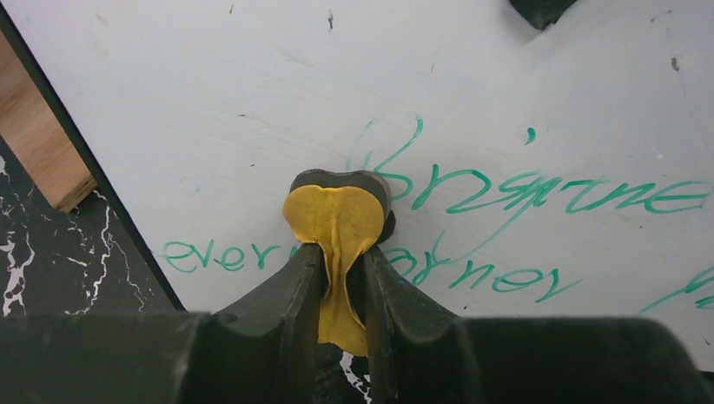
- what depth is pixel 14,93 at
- Around 28.8 centimeters.
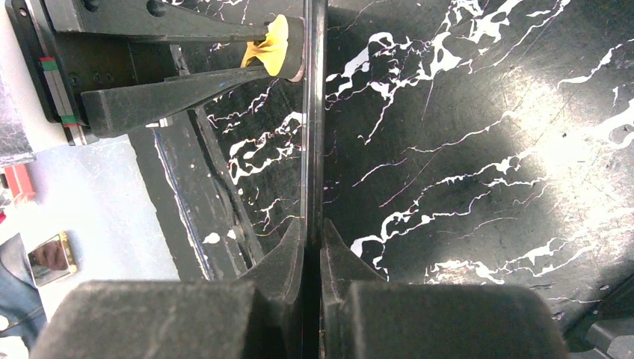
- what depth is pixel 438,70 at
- Around 24.4 centimeters.
